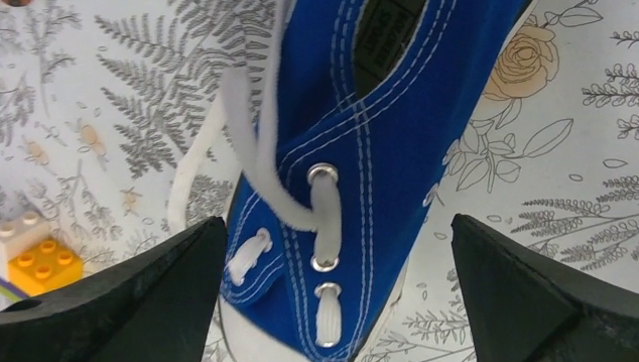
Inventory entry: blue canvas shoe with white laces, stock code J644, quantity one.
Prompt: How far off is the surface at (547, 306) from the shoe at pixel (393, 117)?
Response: 6.0 cm

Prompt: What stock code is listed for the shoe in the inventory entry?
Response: J644

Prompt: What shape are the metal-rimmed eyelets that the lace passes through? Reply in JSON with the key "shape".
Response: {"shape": "round"}

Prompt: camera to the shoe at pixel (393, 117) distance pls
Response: 11.8 cm

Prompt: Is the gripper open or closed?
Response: The gripper is open.

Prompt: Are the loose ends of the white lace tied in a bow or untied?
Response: Untied

